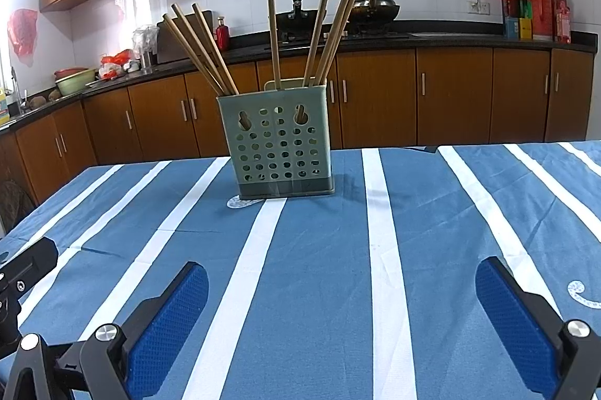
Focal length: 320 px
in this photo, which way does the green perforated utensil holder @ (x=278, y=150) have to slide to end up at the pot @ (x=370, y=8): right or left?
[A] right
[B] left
[A] right
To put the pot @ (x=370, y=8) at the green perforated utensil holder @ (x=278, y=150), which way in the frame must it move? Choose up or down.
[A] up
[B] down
[B] down
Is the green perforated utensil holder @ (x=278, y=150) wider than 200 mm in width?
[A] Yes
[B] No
[B] No
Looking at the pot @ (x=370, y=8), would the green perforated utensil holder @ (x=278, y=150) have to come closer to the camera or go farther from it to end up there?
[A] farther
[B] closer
[A] farther
